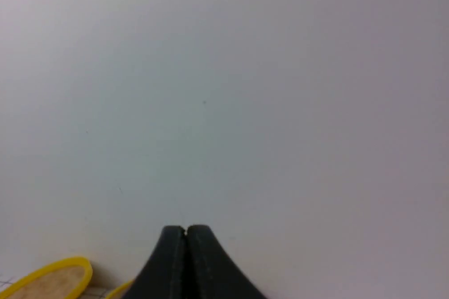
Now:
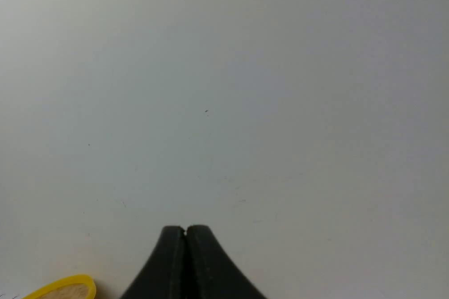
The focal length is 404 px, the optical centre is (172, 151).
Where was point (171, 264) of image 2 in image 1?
on the gripper
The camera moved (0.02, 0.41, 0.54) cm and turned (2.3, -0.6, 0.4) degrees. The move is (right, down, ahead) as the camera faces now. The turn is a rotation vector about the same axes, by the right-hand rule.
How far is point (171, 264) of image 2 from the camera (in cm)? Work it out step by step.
Same point in image 1: it moves with the camera, so can't triangulate
Estimated depth ≈ 9.1 cm
